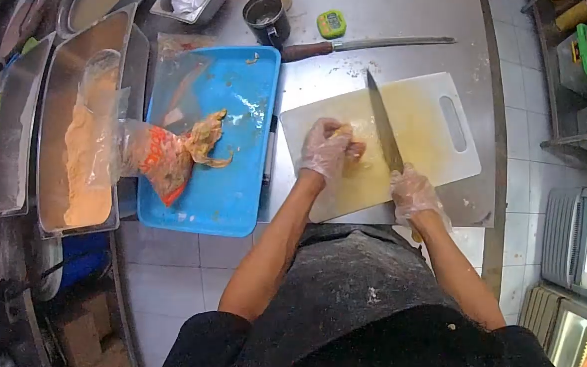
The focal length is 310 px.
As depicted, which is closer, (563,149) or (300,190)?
(300,190)

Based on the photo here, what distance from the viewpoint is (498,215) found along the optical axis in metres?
1.300

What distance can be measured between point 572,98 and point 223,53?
163.1 centimetres

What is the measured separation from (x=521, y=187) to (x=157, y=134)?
1.628 meters

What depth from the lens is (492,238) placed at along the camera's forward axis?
4.248 feet

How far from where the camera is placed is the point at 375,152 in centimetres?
62.1

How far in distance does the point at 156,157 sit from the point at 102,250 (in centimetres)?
111.1

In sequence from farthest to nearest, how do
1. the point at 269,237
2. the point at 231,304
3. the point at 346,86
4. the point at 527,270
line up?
the point at 527,270 > the point at 346,86 > the point at 269,237 > the point at 231,304

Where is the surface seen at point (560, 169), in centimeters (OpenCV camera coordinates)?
(133.3, -13.0, 111.7)

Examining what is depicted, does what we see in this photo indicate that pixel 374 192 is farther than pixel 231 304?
Yes

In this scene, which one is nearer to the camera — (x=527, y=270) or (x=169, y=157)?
(x=169, y=157)

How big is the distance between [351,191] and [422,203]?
0.540ft

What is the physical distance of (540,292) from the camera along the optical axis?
44.09 inches

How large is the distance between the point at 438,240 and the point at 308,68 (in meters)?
0.451

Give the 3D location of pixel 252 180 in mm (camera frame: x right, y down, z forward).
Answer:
(-86, -7, 645)

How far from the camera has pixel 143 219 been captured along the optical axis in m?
0.647

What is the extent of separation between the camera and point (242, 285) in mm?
418

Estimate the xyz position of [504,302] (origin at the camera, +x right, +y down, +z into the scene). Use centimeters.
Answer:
(115.4, 64.1, 129.2)

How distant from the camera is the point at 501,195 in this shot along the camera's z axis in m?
1.284

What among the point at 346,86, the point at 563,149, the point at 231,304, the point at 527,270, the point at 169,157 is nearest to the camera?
the point at 231,304

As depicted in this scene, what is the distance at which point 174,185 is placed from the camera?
0.612 meters

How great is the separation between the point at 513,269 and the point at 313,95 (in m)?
1.435

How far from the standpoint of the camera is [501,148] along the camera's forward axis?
4.166ft
